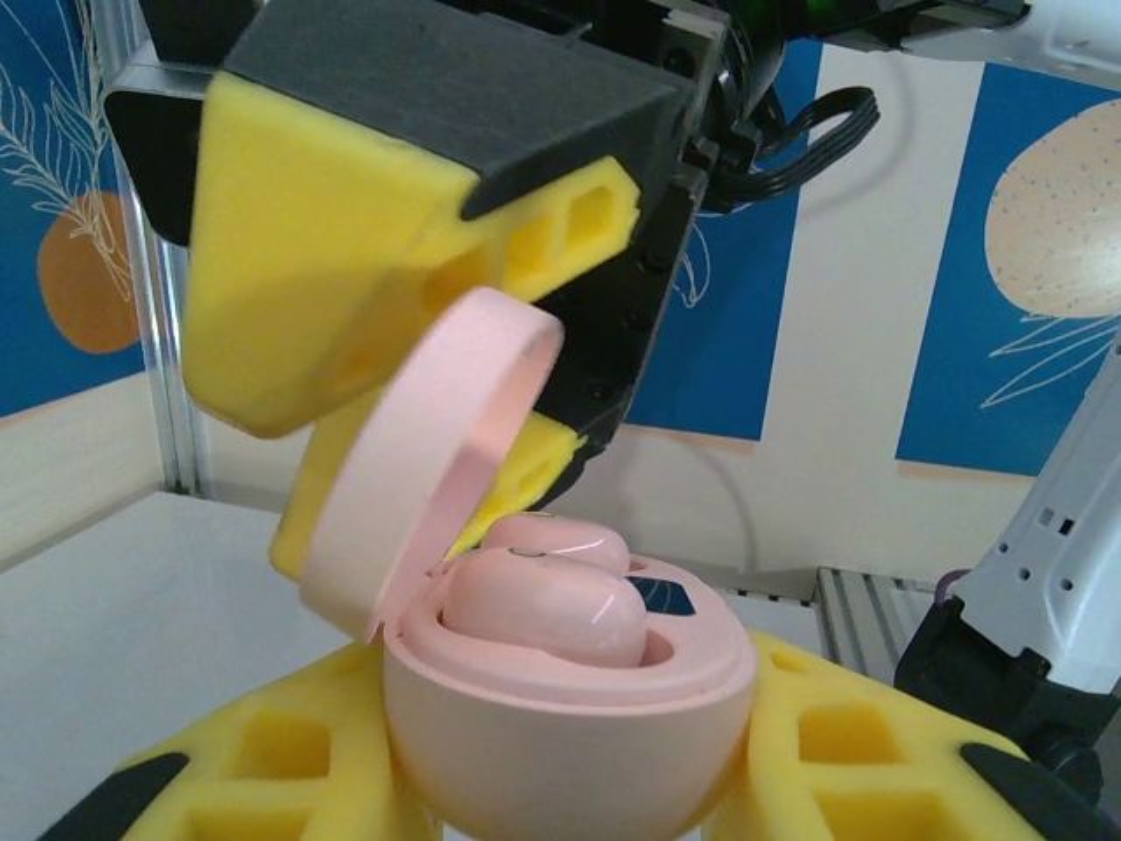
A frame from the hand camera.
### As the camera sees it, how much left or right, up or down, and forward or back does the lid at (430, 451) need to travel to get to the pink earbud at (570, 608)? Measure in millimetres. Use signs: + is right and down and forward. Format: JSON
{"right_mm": 12, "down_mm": 15, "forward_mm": 5}

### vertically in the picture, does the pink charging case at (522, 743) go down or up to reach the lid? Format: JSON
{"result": "up"}

